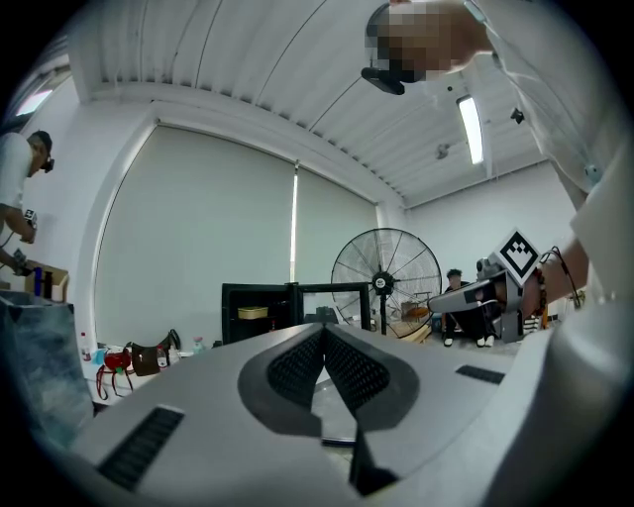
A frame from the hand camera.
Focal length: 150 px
**Question:** Tell me the distance from the camera to the surface at 370,127. [m]
**Answer:** 1.49 metres

**Question:** Tell me the distance from the camera to the surface at 285,249. [m]
**Answer:** 1.47 metres

**Question:** Tell me the distance from the camera to the surface at 411,218. [m]
**Answer:** 3.12 metres

**Question:** Tell me the distance from the camera to the surface at 451,265. [m]
**Answer:** 2.40 metres

**Question:** Tell me the distance from the camera to the surface at 432,195. [m]
**Answer:** 2.57 metres

**Question:** Tell me the distance from the camera to the surface at 290,153. [m]
**Answer:** 1.60 metres

**Question:** Along the viewing direction, how far away is the surface at 447,253, in m?
**Answer:** 2.48 metres

